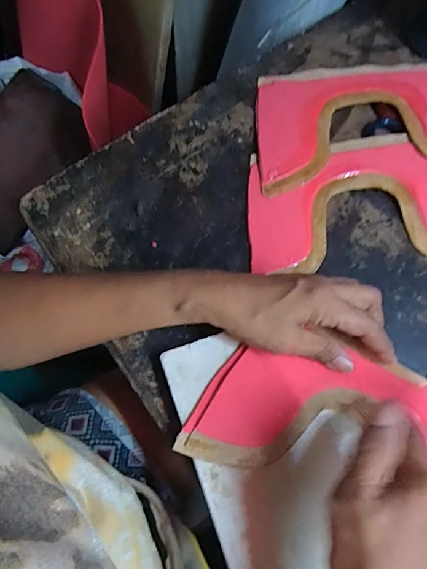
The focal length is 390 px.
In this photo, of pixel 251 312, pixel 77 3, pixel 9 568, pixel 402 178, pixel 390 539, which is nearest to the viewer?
pixel 9 568

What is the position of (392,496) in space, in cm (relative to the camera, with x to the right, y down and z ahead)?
(8.9, 10.6, 19.6)

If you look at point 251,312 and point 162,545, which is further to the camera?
point 162,545

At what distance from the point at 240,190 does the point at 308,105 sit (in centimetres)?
11.6

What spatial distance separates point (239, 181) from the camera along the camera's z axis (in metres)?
0.391

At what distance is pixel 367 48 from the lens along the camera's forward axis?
1.487 ft

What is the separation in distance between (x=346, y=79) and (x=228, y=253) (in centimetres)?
22.5

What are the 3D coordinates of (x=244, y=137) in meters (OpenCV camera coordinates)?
(0.029, -0.146, 0.411)

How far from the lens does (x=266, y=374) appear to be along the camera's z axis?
0.306m

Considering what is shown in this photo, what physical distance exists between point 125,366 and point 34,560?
0.170 metres

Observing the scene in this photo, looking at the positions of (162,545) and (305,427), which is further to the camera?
(162,545)

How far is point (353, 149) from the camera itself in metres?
0.396

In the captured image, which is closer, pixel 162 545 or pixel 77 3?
pixel 162 545

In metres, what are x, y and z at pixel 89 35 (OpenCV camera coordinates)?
(-0.176, -0.347, 0.569)

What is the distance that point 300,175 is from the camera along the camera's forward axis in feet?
1.270

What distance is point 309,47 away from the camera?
45.4 centimetres

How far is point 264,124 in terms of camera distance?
16.11 inches

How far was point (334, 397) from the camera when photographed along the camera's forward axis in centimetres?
30.2

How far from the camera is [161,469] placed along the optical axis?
37.7 centimetres

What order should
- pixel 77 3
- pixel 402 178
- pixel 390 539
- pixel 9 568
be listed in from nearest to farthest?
pixel 9 568 < pixel 390 539 < pixel 402 178 < pixel 77 3

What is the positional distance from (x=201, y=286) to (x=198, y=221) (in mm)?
106

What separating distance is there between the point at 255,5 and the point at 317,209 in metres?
0.297

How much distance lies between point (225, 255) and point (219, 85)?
18.6 centimetres
